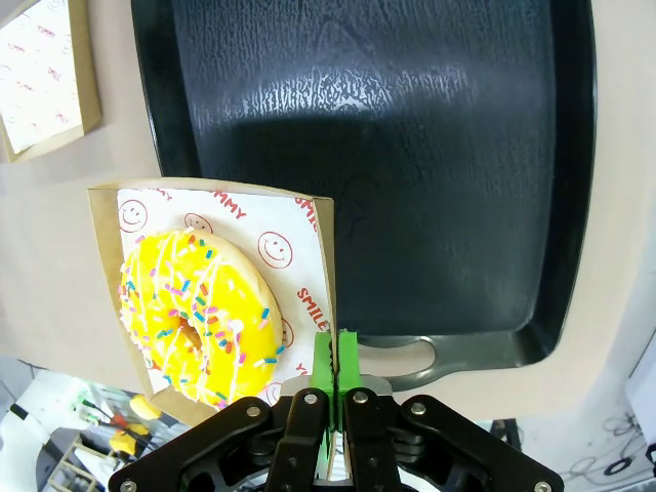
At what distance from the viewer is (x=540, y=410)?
32.9 cm

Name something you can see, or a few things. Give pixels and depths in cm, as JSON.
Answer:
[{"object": "black tray", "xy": [410, 154], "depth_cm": 22.9}, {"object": "yellow donut", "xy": [200, 309], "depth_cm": 14.7}]

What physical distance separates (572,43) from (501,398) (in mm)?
315

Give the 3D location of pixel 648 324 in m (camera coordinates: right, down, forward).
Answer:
(1.398, 0.308, 1.202)

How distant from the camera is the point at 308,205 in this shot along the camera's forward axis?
0.138m

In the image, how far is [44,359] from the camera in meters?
0.457

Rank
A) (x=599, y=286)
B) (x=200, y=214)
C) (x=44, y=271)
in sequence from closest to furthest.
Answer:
(x=200, y=214) → (x=599, y=286) → (x=44, y=271)

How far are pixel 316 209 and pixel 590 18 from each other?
196 millimetres

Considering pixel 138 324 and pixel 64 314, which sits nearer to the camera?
pixel 138 324

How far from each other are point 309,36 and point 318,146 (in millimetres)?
72

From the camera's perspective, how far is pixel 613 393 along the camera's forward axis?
4.600ft

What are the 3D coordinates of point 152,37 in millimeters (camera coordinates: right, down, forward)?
(-122, -146, 200)

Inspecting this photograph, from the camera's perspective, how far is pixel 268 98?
0.739 ft

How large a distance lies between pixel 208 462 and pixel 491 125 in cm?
23.0

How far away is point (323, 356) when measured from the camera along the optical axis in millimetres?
124

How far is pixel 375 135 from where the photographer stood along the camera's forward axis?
227mm

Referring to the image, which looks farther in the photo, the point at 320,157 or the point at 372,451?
the point at 320,157

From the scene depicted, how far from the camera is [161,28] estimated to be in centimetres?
20.2
